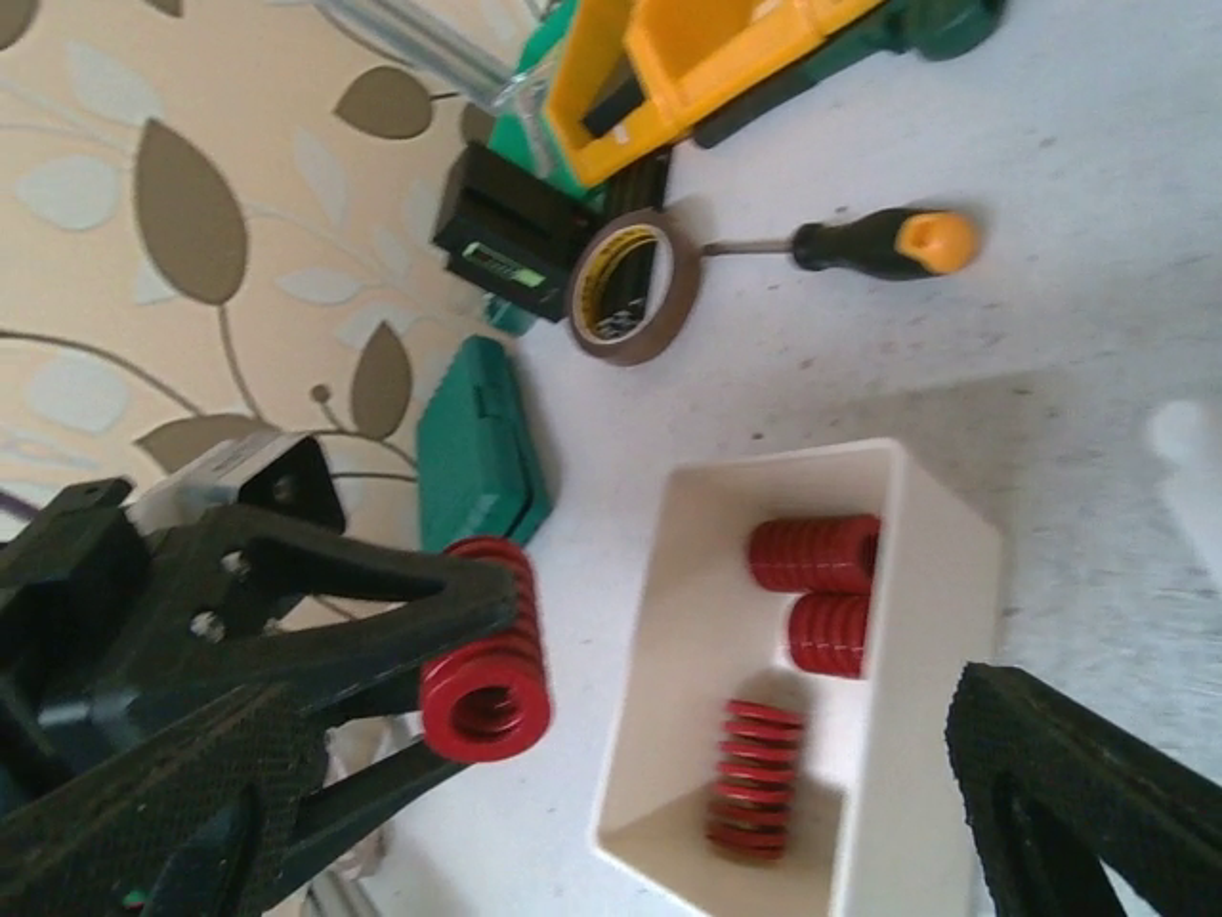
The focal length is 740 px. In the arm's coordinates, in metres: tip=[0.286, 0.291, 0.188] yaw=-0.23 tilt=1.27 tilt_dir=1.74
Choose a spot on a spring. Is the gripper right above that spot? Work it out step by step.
Spring: pixel (760, 746)
Where the gripper would land: (1185, 840)
Gap right in the picture ≈ -0.118 m
Gap up in the picture ≈ 0.041 m
Picture right, in the arm's axes = (cos(yaw), sin(yaw)) = (cos(-0.23), sin(-0.23)) = (0.974, -0.228)
Picture up, in the arm's axes = (-sin(yaw), cos(yaw)) = (0.228, 0.974)
Move = gap right * picture right + gap up * picture up = -0.118 * (0.974, -0.228) + 0.041 * (0.228, 0.974) = (-0.106, 0.067) m
Target = tip + move = (0.286, 0.291) + (-0.106, 0.067) = (0.180, 0.358) m
Distance to move = sqrt((-0.106)^2 + 0.067^2) = 0.125 m
Lined up (within 0.02 m)? 0.125 >= 0.02, so no
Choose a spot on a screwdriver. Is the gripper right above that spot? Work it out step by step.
Screwdriver: pixel (902, 243)
Where the gripper would land: (1185, 840)
Gap right in the picture ≈ -0.007 m
Gap up in the picture ≈ 0.211 m
Picture right, in the arm's axes = (cos(yaw), sin(yaw)) = (cos(-0.23), sin(-0.23)) = (0.974, -0.228)
Picture up, in the arm's axes = (-sin(yaw), cos(yaw)) = (0.228, 0.974)
Move = gap right * picture right + gap up * picture up = -0.007 * (0.974, -0.228) + 0.211 * (0.228, 0.974) = (0.041, 0.207) m
Target = tip + move = (0.286, 0.291) + (0.041, 0.207) = (0.327, 0.498) m
Distance to move = sqrt(0.041^2 + 0.207^2) = 0.211 m
Lined up (within 0.02 m)? 0.211 >= 0.02, so no
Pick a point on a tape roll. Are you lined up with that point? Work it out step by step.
Tape roll: pixel (625, 339)
Where the gripper would land: (1185, 840)
Gap right in the picture ≈ -0.186 m
Gap up in the picture ≈ 0.294 m
Picture right, in the arm's axes = (cos(yaw), sin(yaw)) = (cos(-0.23), sin(-0.23)) = (0.974, -0.228)
Picture up, in the arm's axes = (-sin(yaw), cos(yaw)) = (0.228, 0.974)
Move = gap right * picture right + gap up * picture up = -0.186 * (0.974, -0.228) + 0.294 * (0.228, 0.974) = (-0.114, 0.329) m
Target = tip + move = (0.286, 0.291) + (-0.114, 0.329) = (0.172, 0.620) m
Distance to move = sqrt((-0.114)^2 + 0.329^2) = 0.348 m
Lined up (within 0.02 m)? 0.348 >= 0.02, so no
